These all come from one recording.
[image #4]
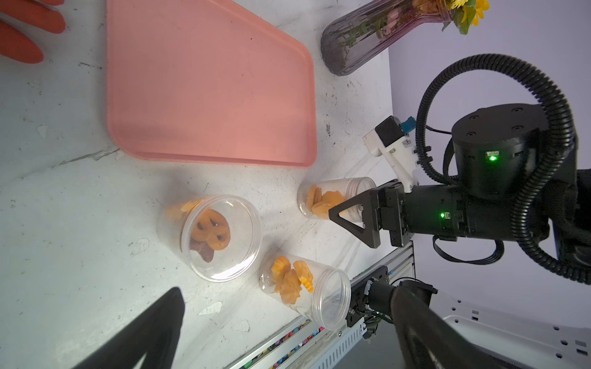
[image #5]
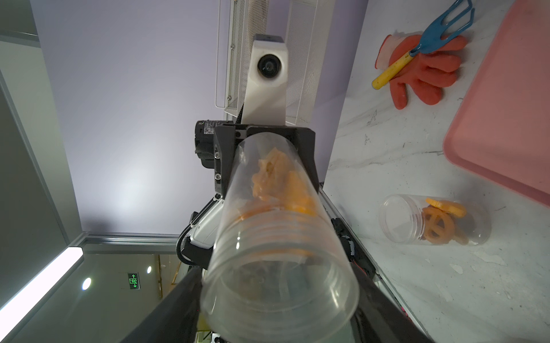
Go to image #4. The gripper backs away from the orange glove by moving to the right.
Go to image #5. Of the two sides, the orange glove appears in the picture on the right.
